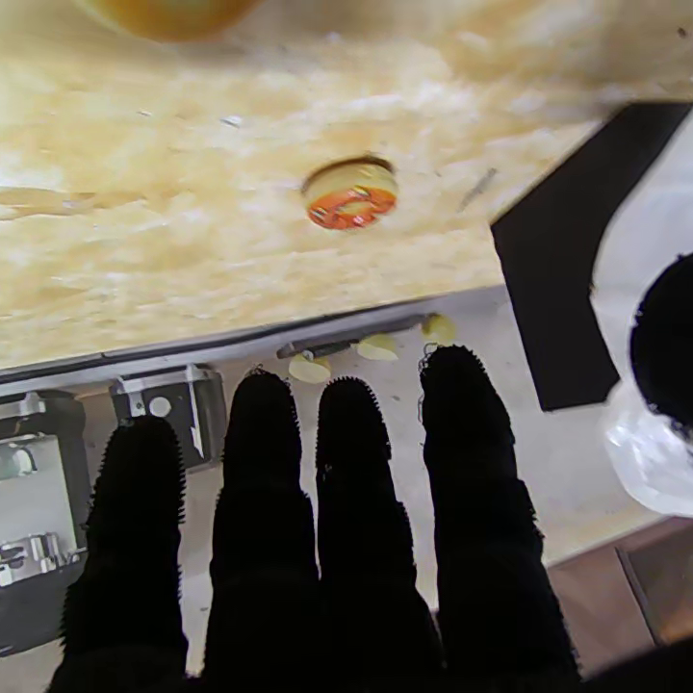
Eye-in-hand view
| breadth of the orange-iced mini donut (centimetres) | 5 |
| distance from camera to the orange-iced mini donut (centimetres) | 26 |
